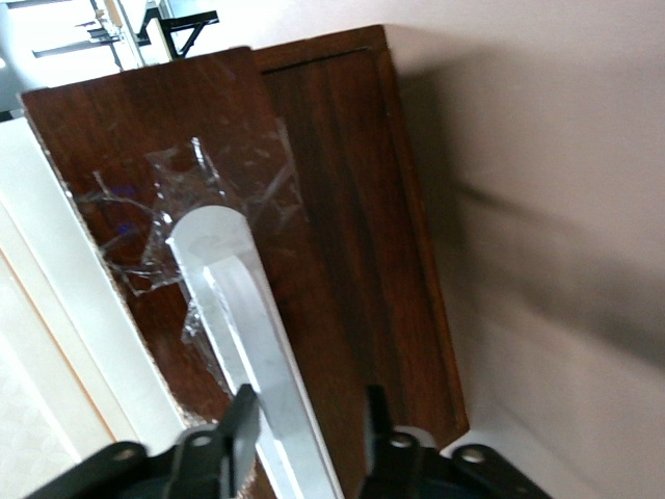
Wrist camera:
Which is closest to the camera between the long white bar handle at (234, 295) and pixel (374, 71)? long white bar handle at (234, 295)
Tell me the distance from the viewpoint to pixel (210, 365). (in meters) 0.248
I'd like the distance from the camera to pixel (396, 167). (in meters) 0.285
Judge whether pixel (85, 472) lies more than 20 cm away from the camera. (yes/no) No.
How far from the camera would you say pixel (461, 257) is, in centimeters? 28.2
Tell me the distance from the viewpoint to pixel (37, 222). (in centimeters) 21.8
